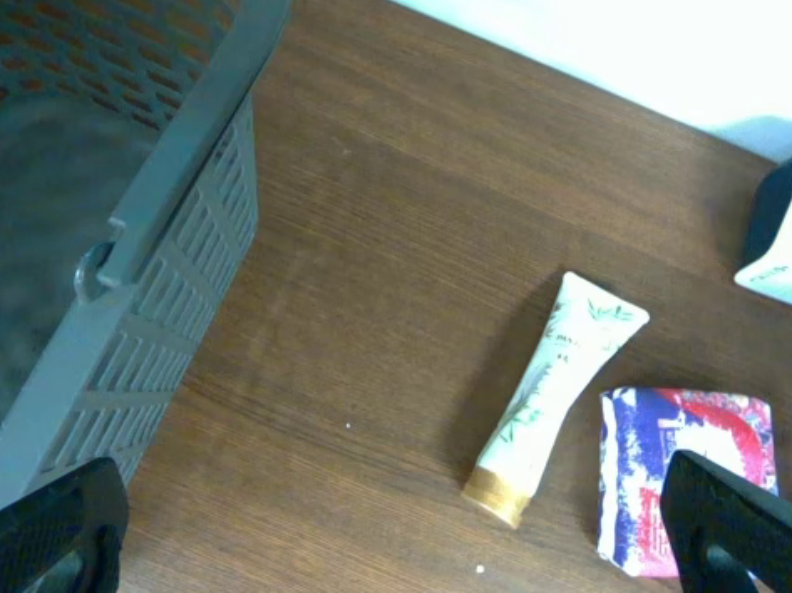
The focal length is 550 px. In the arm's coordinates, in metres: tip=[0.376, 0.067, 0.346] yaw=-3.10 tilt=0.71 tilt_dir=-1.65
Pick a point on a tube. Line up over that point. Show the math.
Tube: pixel (595, 319)
Spot straight below the gripper: (351, 442)
Error right in the image ≈ 0.200 m
Error up in the image ≈ 0.102 m
Image right, in the arm's axes = (cos(yaw), sin(yaw)) = (cos(-3.10), sin(-3.10)) = (-0.999, -0.042)
Image up, in the arm's axes = (-sin(yaw), cos(yaw)) = (0.042, -0.999)
Move = error right × image right + error up × image up = 0.200 × (-0.999, -0.042) + 0.102 × (0.042, -0.999) = (-0.196, -0.110) m
Target = tip + move = (0.376, 0.067) + (-0.196, -0.110) = (0.180, -0.043) m
Distance to move = √((-0.196)² + (-0.110)²) = 0.225 m
Lined up before the move (within 0.02 m)? 0.225 ≥ 0.02, so no
